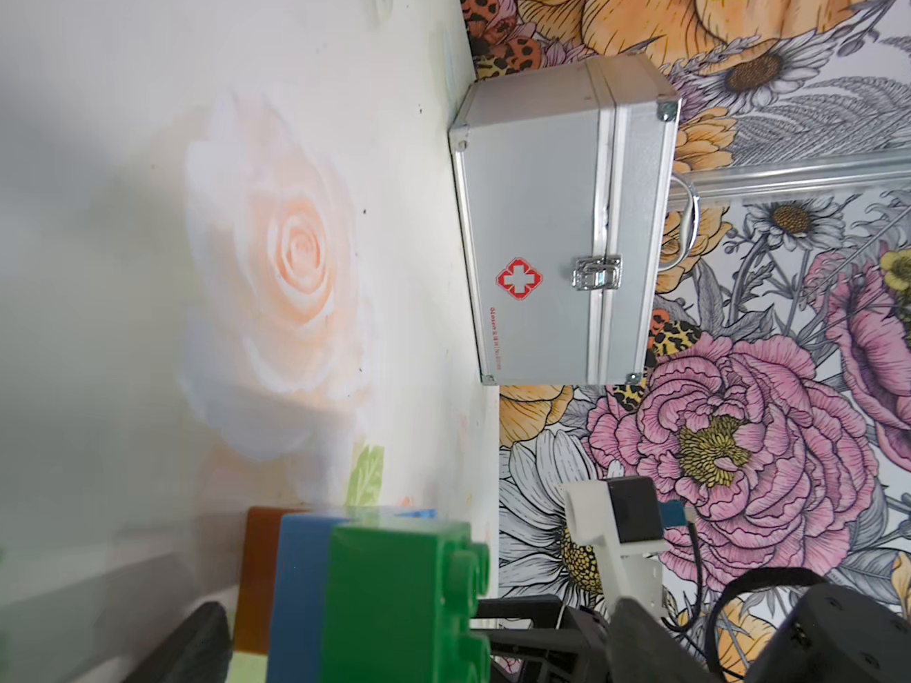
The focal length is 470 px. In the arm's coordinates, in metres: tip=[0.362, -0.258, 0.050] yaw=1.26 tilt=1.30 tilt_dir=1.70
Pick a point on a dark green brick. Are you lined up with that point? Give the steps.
Dark green brick: pixel (391, 639)
Where the gripper would land if it went straight down: (244, 596)
Offset right in the image ≈ -0.026 m (as if seen from straight overhead; perspective puts the point's pixel right of the landing spot)
Offset up in the image ≈ 0.014 m (as if seen from straight overhead; perspective puts the point's pixel below the landing spot)
Image right, in the arm's axes = (cos(yaw), sin(yaw)) = (cos(1.26), sin(1.26)) = (0.306, 0.952)
Image up, in the arm's axes = (-sin(yaw), cos(yaw)) = (-0.952, 0.306)
Move = offset right × image right + offset up × image up = -0.026 × (0.306, 0.952) + 0.014 × (-0.952, 0.306) = (-0.021, -0.020) m
New position = tip + move = (0.362, -0.258) + (-0.021, -0.020) = (0.341, -0.278) m
Length of the move = √((-0.021)² + (-0.020)²) = 0.029 m
Lined up (within 0.02 m)? 0.029 ≥ 0.02, so no
